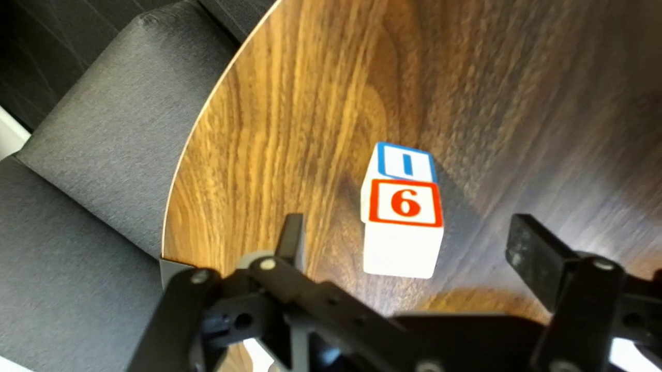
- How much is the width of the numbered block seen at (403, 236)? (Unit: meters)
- 0.030 m
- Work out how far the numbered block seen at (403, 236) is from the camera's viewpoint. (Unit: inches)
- 5.9 in
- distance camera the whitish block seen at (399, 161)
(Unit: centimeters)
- 18.1 cm
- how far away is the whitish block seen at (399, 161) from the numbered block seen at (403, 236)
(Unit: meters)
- 0.044 m
